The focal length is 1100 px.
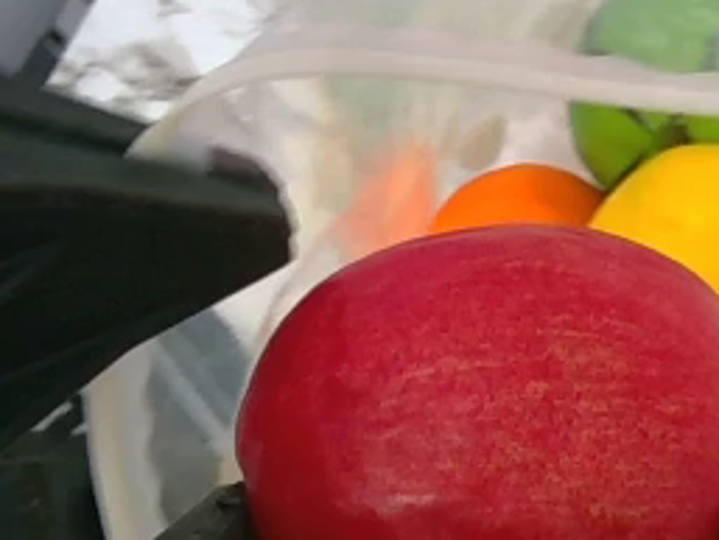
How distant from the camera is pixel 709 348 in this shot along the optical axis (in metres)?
0.13

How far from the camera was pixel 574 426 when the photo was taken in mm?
123

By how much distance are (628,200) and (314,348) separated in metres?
0.16

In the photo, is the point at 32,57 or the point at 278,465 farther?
the point at 32,57

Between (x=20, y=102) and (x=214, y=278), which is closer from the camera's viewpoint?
(x=20, y=102)

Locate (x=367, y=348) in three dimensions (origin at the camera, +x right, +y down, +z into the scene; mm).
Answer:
(1, 9, 132)

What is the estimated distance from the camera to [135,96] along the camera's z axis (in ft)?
1.79

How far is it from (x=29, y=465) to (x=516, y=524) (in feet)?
0.97

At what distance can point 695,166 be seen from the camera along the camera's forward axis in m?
0.27

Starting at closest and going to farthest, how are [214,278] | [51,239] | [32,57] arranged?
[51,239] → [214,278] → [32,57]

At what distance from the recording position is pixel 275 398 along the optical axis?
0.446ft

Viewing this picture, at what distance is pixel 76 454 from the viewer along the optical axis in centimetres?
40.6

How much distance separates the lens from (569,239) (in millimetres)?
142

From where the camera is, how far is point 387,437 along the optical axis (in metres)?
0.13

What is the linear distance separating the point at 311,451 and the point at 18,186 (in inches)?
1.76

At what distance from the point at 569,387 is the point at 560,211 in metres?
0.19

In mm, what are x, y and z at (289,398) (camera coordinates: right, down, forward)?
(-8, 16, 134)

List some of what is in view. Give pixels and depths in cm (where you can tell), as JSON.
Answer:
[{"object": "green fruit", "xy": [714, 23]}, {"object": "zipper", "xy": [577, 76]}, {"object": "orange fruit", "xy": [524, 194], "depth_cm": 31.1}]
